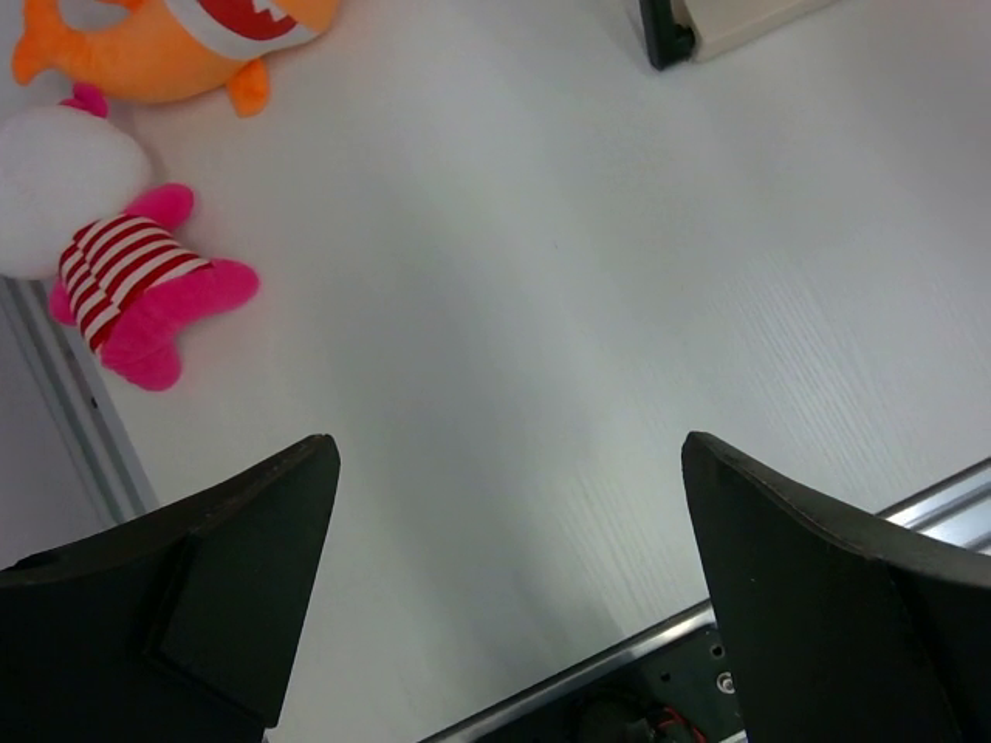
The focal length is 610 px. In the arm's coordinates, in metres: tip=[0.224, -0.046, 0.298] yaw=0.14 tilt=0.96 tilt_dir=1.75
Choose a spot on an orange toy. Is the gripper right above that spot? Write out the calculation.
Orange toy: pixel (174, 50)
Going straight down, the gripper lands at: (533, 432)
Gap right in the picture ≈ -0.237 m
Gap up in the picture ≈ 0.256 m
Picture right, in the arm's axes = (cos(yaw), sin(yaw)) = (cos(0.14), sin(0.14)) = (0.990, 0.140)
Picture up, in the arm's axes = (-sin(yaw), cos(yaw)) = (-0.140, 0.990)
Move = gap right × picture right + gap up × picture up = -0.237 × (0.990, 0.140) + 0.256 × (-0.140, 0.990) = (-0.270, 0.220) m
Goal = tip + move = (0.224, -0.046) + (-0.270, 0.220) = (-0.046, 0.174) m
Length of the move = √((-0.270)² + 0.220²) = 0.348 m
Lined up (within 0.02 m)? 0.348 ≥ 0.02, so no
